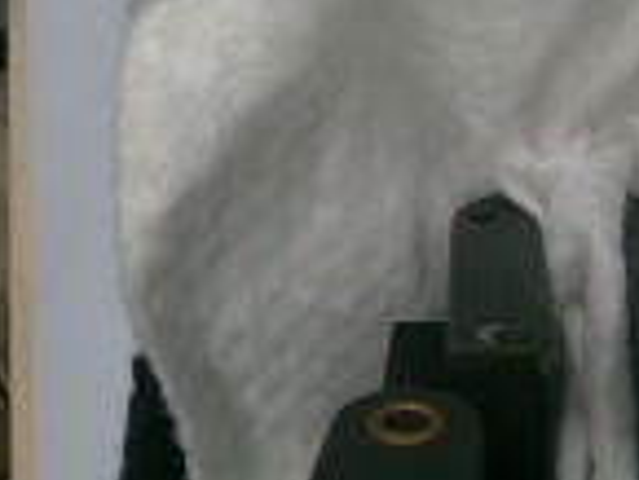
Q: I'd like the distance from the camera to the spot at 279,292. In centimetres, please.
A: approx. 10.8 centimetres
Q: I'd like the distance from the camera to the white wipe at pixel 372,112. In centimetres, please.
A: approx. 10.6 centimetres
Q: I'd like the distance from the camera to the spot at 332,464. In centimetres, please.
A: approx. 6.6 centimetres
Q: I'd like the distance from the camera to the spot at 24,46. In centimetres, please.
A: approx. 29.8 centimetres
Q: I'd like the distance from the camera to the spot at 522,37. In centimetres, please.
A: approx. 10.6 centimetres
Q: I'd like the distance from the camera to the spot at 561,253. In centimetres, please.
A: approx. 9.2 centimetres
